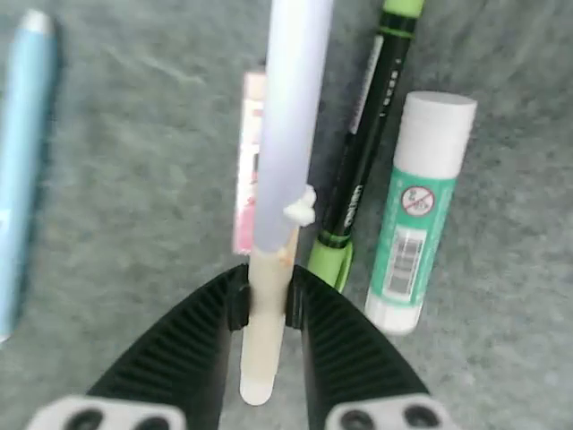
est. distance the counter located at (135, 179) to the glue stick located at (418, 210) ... 3.9in
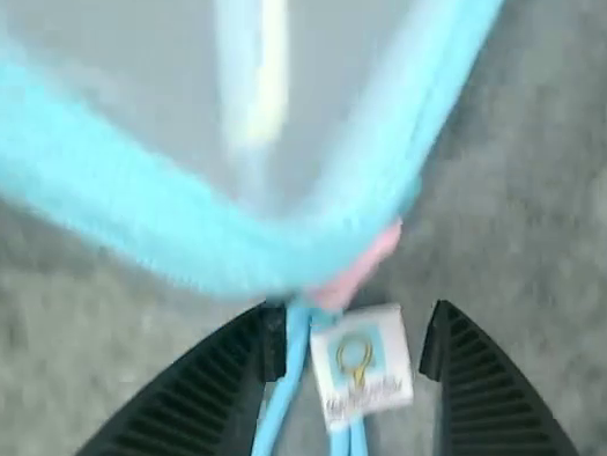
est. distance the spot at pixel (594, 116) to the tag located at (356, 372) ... 4.0in
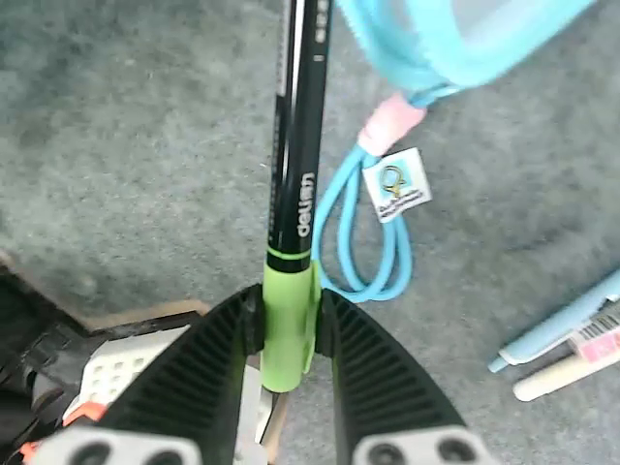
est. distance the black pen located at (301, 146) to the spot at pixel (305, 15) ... 1.1in
